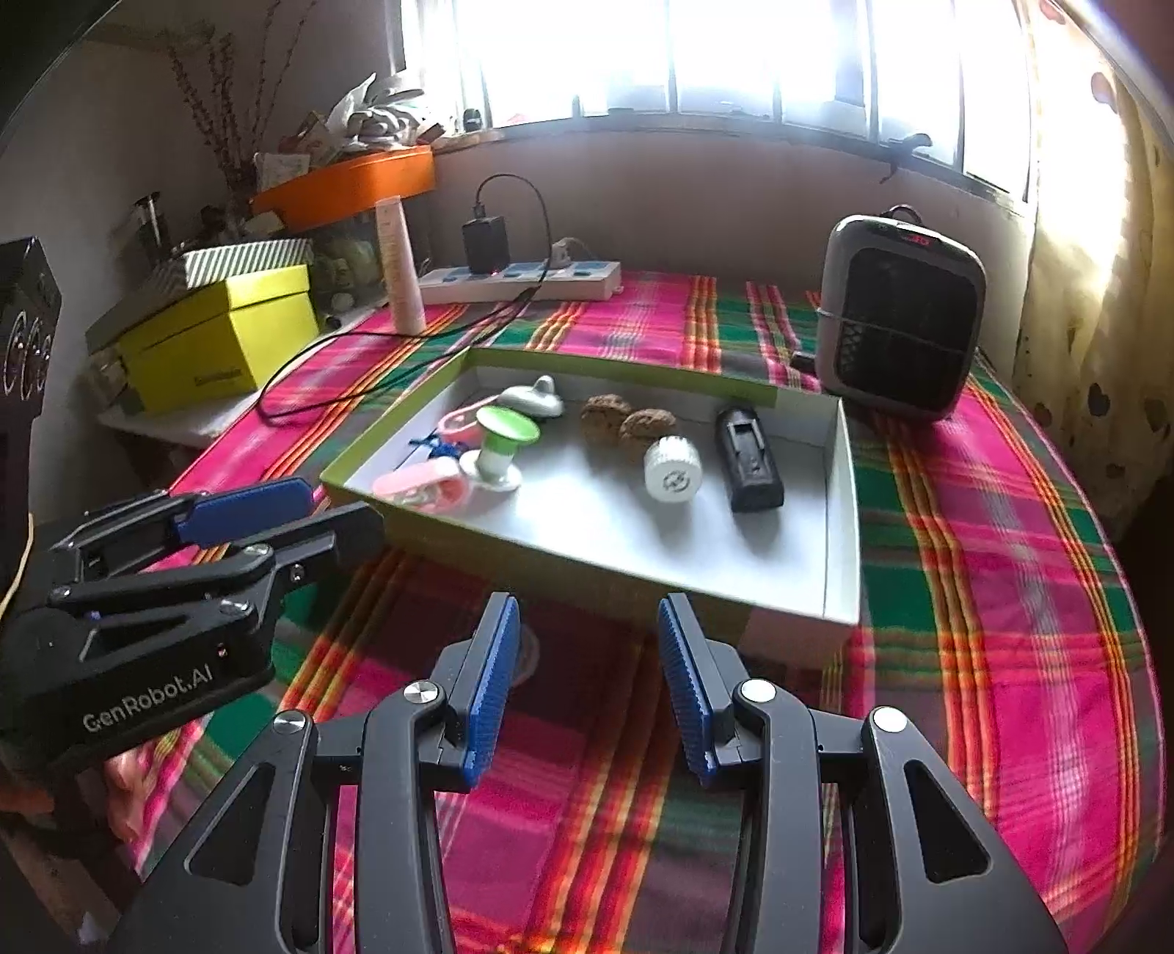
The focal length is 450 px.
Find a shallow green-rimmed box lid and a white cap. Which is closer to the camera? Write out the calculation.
Shallow green-rimmed box lid: pixel (844, 514), depth ≈ 17.1 cm
White cap: pixel (672, 470), depth ≈ 20.4 cm
Depths: 17.1 < 20.4
Closer: shallow green-rimmed box lid
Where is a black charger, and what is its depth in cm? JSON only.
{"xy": [749, 459], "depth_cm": 20.7}
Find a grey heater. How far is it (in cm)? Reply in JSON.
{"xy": [899, 315], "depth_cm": 21.7}
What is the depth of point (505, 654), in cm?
9.9
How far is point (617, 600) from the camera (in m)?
0.159
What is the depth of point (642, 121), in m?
0.449
